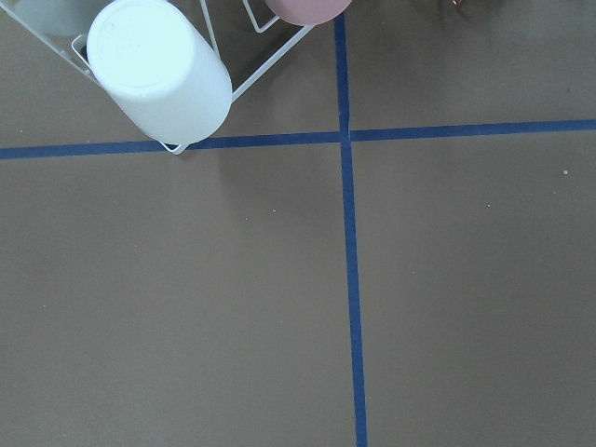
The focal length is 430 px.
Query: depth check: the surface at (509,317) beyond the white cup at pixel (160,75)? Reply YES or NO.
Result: YES
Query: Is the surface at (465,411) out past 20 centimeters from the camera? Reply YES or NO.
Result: YES
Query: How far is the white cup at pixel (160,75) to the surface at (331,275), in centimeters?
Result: 22.5
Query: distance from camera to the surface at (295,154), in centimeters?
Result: 38.5
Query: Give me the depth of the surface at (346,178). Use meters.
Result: 0.385
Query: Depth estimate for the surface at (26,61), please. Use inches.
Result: 15.1
